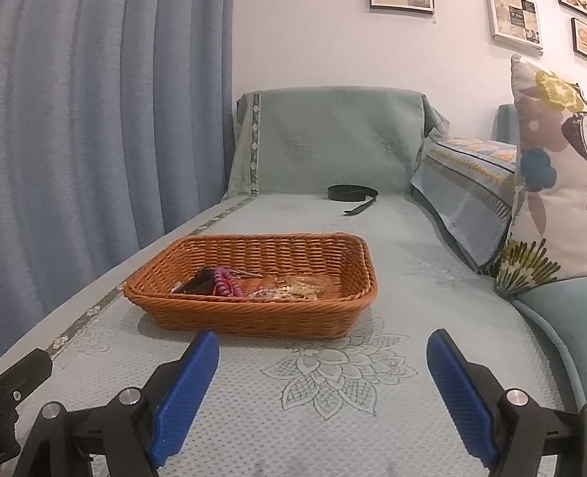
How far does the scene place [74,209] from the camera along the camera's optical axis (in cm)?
54.6

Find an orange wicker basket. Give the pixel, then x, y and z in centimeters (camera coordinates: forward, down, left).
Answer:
(247, 315), at (30.8, 7.9, 4.9)

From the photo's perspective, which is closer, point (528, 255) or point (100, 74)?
point (528, 255)

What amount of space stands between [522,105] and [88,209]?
909 millimetres

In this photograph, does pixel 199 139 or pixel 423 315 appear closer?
pixel 423 315

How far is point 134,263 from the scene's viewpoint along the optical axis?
0.598 m

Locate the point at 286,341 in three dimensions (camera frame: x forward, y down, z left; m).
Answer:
(0.327, 0.114, 0.009)

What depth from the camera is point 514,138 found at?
1.053 meters

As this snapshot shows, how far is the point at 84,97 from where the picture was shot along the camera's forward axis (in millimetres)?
565

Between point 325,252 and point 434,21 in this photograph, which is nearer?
point 325,252

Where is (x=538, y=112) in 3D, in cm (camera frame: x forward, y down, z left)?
(30.7, -18.8, -34.0)

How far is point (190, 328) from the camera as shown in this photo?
1.139 feet

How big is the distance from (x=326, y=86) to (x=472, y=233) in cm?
95.5

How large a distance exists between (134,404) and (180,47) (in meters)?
1.079

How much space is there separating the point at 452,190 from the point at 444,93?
759 mm

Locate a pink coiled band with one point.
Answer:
(227, 283)

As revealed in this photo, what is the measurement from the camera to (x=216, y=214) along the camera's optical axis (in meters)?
0.963

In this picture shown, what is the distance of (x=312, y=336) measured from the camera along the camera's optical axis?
0.321 metres

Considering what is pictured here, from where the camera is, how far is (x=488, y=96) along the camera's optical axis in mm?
1133
